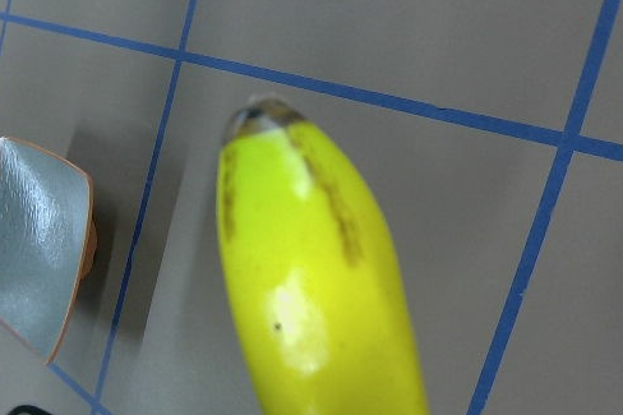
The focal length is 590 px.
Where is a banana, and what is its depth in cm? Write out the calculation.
Pixel: (315, 290)
Edges: (238, 337), (405, 300)
Apparent size = sqrt((405 - 238)^2 + (337 - 300)^2) = 171 px
Real size ≈ 3.8 cm
Depth = focal length * real size / apparent size = 590 * 3.8 / 171 = 13.1 cm
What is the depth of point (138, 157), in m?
0.649
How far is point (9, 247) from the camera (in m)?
0.686
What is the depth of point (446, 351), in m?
0.423
